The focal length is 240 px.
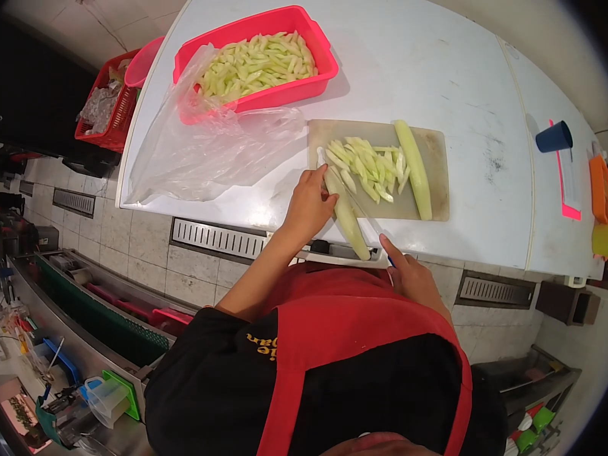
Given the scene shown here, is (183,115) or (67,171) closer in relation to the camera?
(183,115)

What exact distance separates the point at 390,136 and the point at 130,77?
108.5 centimetres

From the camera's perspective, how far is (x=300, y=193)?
364 mm

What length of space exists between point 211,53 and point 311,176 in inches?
11.10

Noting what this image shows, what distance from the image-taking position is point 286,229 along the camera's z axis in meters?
0.35

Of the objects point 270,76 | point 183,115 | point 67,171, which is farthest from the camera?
point 67,171

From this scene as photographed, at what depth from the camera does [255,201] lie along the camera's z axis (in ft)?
1.45

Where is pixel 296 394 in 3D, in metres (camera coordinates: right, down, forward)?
(-0.003, 0.125, 0.144)

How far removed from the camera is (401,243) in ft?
1.44

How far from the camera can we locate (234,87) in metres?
0.38

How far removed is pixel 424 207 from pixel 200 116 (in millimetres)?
438

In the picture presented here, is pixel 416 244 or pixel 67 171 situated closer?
pixel 416 244

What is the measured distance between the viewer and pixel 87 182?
4.857ft

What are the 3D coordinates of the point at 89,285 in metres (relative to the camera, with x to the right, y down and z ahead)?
(-1.609, 0.441, 1.169)

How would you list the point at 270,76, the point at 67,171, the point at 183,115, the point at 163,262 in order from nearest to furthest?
the point at 183,115 → the point at 270,76 → the point at 163,262 → the point at 67,171

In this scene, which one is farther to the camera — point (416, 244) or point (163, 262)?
point (163, 262)

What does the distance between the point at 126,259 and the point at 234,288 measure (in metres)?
1.68

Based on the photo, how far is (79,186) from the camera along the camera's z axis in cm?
147.6

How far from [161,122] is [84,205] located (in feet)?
7.13

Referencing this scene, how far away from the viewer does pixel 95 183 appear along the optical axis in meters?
1.47

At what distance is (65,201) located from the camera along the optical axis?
1502 mm

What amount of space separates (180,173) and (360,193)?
342 millimetres

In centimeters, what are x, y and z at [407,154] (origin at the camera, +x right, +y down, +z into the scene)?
(20.4, -14.2, 40.9)
